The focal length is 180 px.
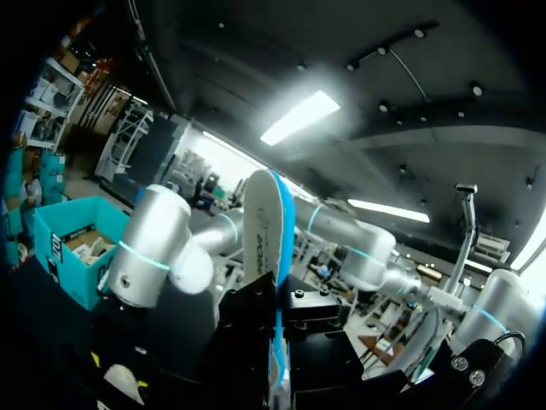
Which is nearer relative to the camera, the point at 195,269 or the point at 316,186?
the point at 195,269

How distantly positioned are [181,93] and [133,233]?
16.421ft

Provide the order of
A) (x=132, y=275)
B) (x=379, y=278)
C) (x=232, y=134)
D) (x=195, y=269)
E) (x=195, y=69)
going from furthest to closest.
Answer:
(x=232, y=134) → (x=195, y=69) → (x=379, y=278) → (x=195, y=269) → (x=132, y=275)

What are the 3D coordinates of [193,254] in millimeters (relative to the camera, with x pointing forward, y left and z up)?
(270, 141, -73)

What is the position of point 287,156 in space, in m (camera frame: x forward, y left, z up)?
(4.284, -0.238, 1.298)

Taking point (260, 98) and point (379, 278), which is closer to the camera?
point (379, 278)

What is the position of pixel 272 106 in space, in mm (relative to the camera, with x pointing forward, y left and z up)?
(2842, 101, 1844)

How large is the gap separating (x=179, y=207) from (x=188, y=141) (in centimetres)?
487.2

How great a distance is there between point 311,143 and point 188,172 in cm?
300.9

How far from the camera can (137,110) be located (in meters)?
2.494

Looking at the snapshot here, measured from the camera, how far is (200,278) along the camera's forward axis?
10.73 inches

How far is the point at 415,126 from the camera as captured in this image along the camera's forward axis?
4.927ft

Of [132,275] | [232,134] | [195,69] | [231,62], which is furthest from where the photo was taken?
[232,134]

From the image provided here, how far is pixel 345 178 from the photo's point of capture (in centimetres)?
379.9

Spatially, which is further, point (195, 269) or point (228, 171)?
point (228, 171)

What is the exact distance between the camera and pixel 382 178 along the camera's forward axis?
3007mm

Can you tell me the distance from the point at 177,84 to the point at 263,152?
3.027m

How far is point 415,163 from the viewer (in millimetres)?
2131

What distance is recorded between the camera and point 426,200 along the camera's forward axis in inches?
104.06

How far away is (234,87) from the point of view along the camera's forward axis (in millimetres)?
2769

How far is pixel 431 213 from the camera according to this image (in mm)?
2849

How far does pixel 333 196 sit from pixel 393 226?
6.560 ft

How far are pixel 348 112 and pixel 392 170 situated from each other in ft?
4.305
